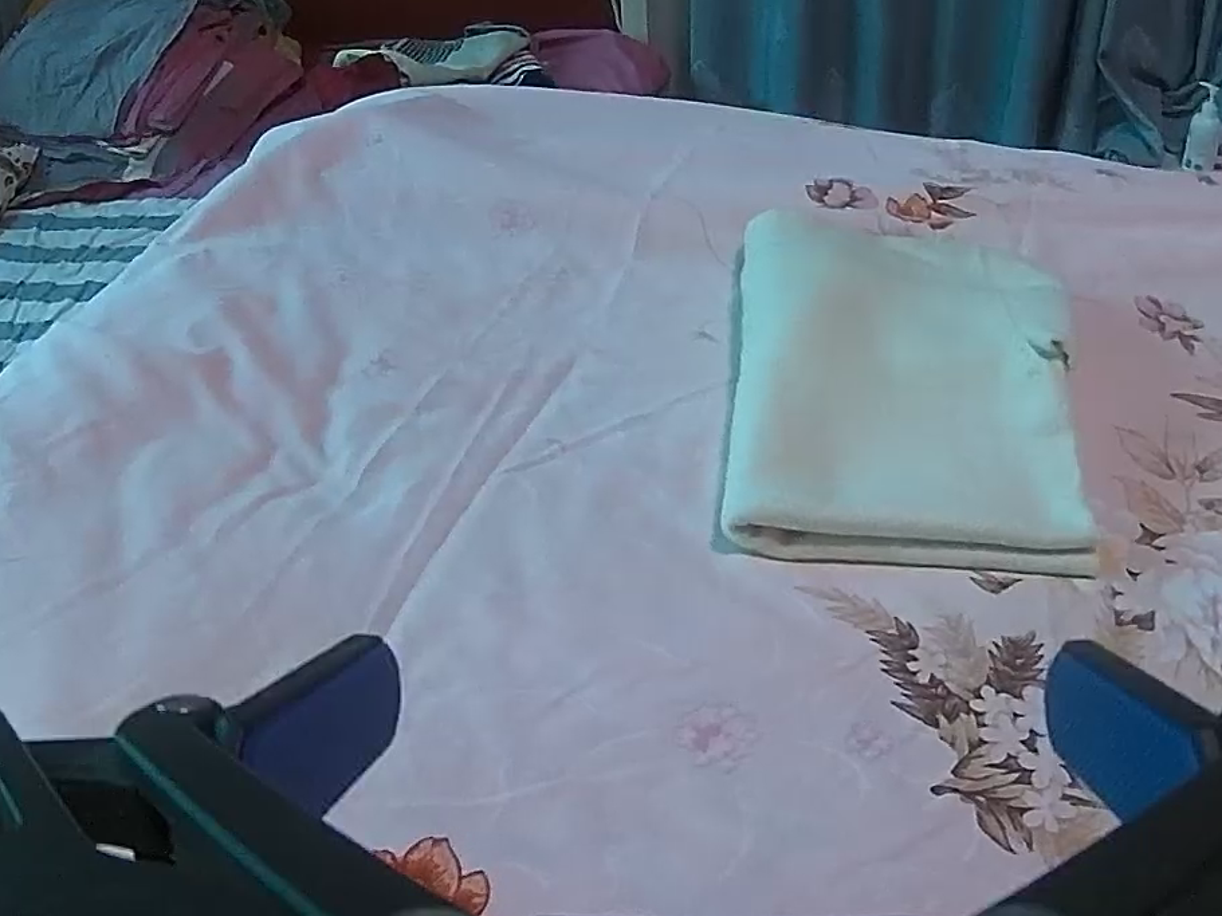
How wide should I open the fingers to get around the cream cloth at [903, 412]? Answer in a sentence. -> The real width of the cream cloth at [903, 412] is roughly 17.1cm.
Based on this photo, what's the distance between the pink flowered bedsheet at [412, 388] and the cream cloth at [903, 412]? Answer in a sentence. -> The 3D distance between the pink flowered bedsheet at [412, 388] and the cream cloth at [903, 412] comes to 27.0cm.
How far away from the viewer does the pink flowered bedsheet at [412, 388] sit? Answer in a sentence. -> The depth of the pink flowered bedsheet at [412, 388] is 54.5cm.
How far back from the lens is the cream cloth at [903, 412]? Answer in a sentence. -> The camera is separated from the cream cloth at [903, 412] by 49.2cm.
